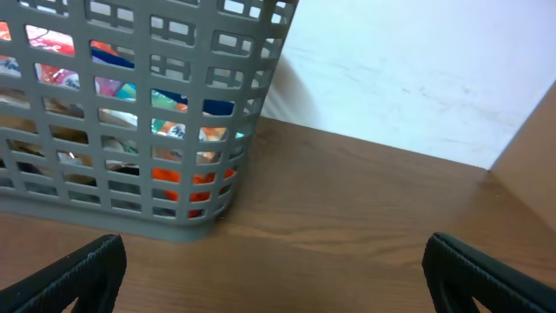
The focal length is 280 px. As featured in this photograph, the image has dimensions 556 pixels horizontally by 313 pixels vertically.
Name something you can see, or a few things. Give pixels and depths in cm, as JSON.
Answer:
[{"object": "white wall", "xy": [408, 69], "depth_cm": 56.2}]

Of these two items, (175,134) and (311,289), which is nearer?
(175,134)

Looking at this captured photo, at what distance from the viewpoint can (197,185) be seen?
0.236 m

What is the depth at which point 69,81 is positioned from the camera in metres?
0.182

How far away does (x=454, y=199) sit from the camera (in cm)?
51.1

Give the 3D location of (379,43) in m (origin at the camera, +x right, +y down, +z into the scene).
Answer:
(0.199, -0.216, 0.539)

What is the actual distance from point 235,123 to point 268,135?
34.3 cm

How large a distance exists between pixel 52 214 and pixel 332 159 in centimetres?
41.5

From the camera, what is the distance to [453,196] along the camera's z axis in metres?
0.522

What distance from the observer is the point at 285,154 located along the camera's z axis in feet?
1.654

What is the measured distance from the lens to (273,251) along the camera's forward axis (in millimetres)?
311

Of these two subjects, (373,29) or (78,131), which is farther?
(373,29)

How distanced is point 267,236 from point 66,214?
20.3 centimetres

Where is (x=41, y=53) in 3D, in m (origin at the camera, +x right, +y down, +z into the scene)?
(-0.139, -0.060, 0.166)

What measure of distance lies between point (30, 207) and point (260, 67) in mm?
257

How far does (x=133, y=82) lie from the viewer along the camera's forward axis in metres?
0.176

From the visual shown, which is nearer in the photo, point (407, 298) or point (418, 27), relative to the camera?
point (407, 298)

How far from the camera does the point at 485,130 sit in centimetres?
62.4
